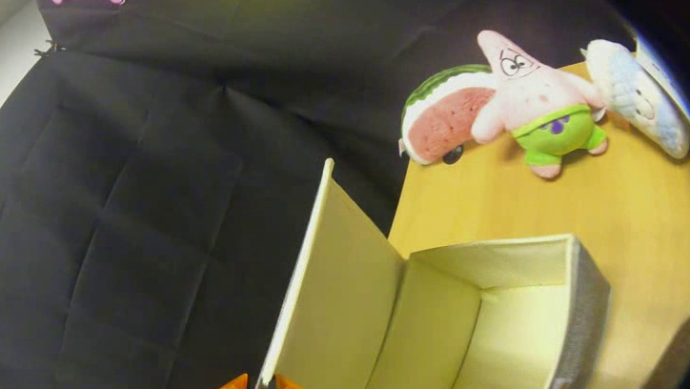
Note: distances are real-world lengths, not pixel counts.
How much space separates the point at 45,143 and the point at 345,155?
1055mm

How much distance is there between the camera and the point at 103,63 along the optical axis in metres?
0.833

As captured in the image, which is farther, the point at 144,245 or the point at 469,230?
the point at 144,245

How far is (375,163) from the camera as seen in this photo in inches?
44.17

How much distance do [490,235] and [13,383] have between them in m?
1.432

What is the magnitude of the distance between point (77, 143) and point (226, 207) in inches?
22.65

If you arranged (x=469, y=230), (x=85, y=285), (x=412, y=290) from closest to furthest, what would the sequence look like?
(x=412, y=290)
(x=469, y=230)
(x=85, y=285)

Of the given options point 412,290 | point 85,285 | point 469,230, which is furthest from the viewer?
point 85,285

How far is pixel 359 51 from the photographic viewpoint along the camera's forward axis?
706 millimetres

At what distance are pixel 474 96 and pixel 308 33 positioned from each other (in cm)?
44.3

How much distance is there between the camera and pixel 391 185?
114.4 centimetres

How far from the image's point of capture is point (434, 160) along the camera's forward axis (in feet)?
2.179

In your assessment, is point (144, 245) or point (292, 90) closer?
point (144, 245)

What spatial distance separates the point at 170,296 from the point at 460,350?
2.592ft

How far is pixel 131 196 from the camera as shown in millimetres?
773

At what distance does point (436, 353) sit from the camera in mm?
277

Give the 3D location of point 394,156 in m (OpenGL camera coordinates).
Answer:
(0.176, 0.154, -1.094)

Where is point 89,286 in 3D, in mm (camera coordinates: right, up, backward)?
(-729, -280, -641)

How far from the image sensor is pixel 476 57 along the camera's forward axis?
1.934 ft

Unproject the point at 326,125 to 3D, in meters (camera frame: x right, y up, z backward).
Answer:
(-0.053, 0.274, -1.060)

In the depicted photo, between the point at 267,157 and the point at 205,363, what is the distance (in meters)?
0.775

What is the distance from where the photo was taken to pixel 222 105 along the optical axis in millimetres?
975

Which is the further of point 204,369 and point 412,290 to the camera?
point 204,369
